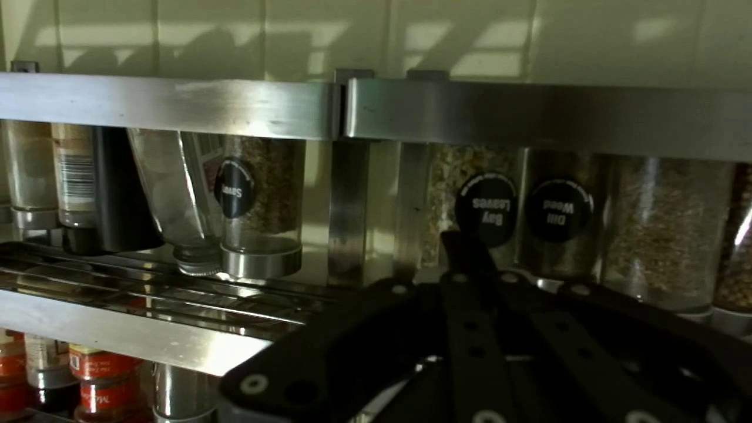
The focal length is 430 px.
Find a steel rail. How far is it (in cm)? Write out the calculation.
Location: (223, 109)
Endpoints: (168, 130), (170, 79)
Apparent size = sqrt((170 - 168)**2 + (130 - 79)**2) = 51 px
True size ~ 2.4 cm
Distance = focal length * true size / apparent size = 430 * 2.4 / 51 = 20.2 cm
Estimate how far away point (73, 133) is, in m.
0.268
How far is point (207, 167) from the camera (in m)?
0.244
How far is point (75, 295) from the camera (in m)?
0.272
